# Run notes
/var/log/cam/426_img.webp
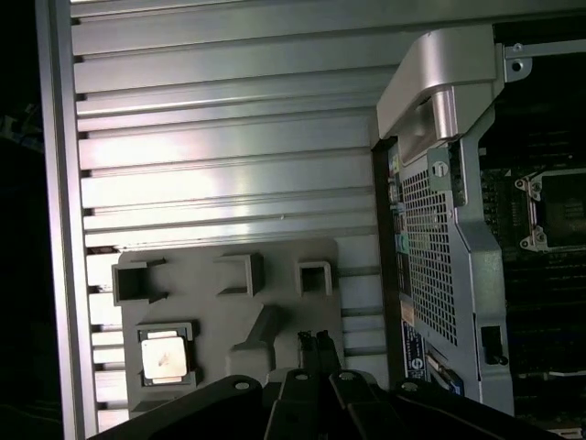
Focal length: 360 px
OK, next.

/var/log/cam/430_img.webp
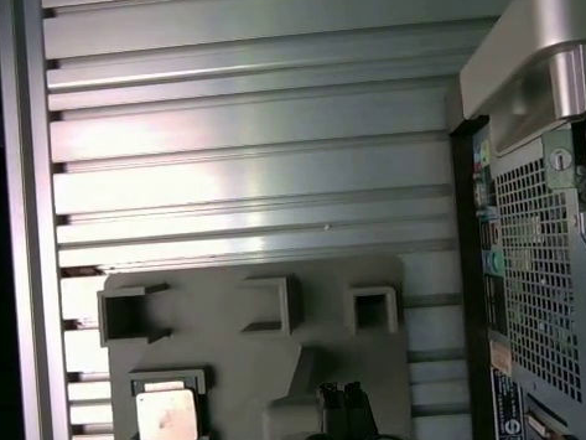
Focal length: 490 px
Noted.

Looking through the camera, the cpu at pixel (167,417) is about 0.340 meters away.
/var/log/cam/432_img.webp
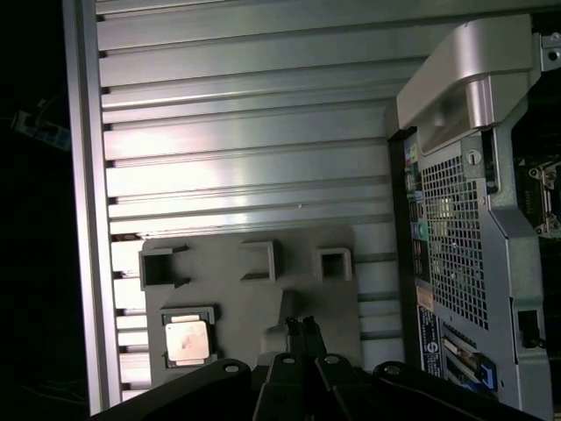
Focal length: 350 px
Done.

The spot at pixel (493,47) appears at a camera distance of 0.183 meters.
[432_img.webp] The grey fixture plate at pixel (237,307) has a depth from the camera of 0.353 meters.
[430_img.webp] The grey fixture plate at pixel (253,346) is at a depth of 0.350 meters.
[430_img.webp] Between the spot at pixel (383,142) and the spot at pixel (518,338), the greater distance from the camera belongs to the spot at pixel (383,142).
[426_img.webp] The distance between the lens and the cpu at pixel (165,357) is 0.343 meters.
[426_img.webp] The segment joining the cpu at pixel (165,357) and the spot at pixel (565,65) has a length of 0.379 meters.
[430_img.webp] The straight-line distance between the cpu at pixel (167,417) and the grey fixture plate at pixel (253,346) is 0.076 meters.
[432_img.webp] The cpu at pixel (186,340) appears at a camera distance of 0.342 meters.
